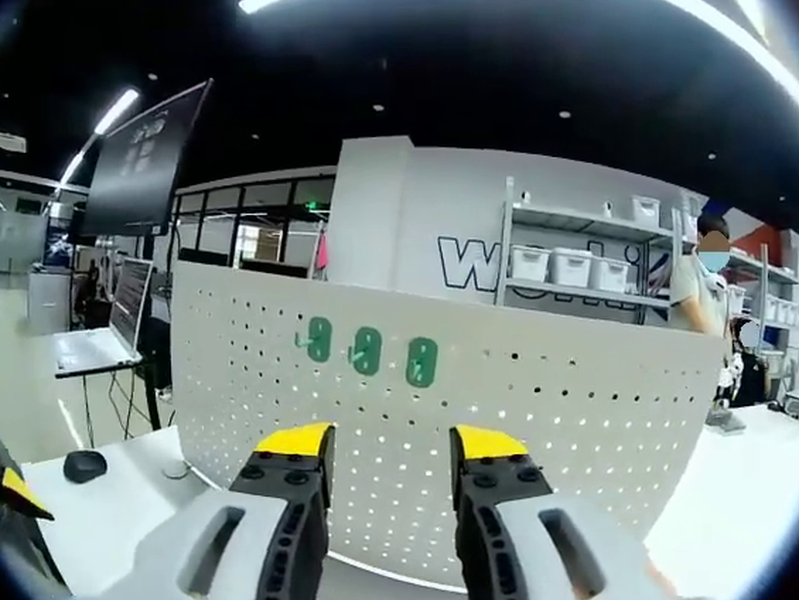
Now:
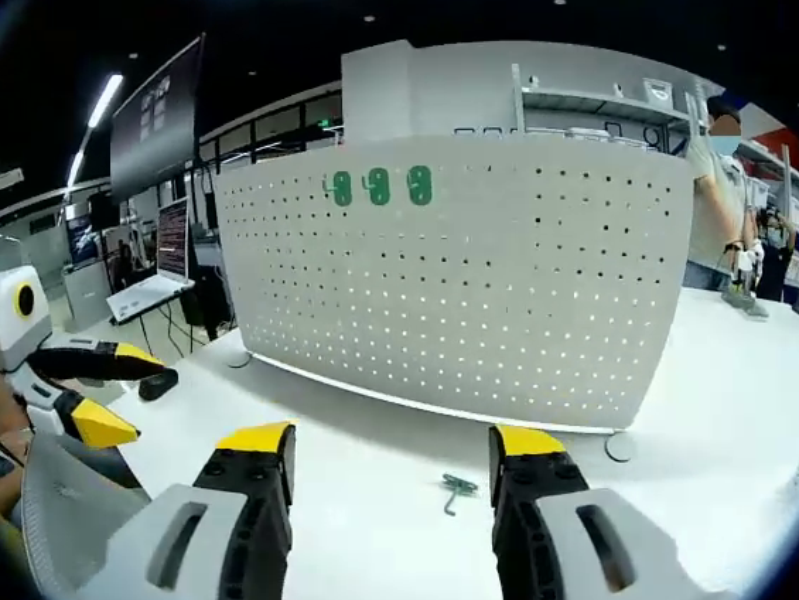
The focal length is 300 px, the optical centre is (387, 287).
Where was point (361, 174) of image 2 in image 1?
[346, 331]
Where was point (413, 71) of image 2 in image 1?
[409, 169]
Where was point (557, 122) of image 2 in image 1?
[542, 240]
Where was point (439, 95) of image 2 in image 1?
[428, 199]
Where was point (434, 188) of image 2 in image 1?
[438, 371]
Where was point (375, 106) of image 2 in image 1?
[364, 200]
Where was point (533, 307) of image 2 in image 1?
hidden
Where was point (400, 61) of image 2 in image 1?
[399, 157]
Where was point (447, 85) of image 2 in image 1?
[439, 190]
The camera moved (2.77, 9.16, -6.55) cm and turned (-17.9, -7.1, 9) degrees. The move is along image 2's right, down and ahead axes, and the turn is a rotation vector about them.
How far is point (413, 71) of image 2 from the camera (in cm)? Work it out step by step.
In image 1: (409, 169)
Lens distortion: too large to triangulate
Depth by eye ≈ 237.4 cm
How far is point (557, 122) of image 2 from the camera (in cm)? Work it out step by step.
In image 1: (542, 240)
Lens distortion: too large to triangulate
Depth by eye ≈ 204.1 cm
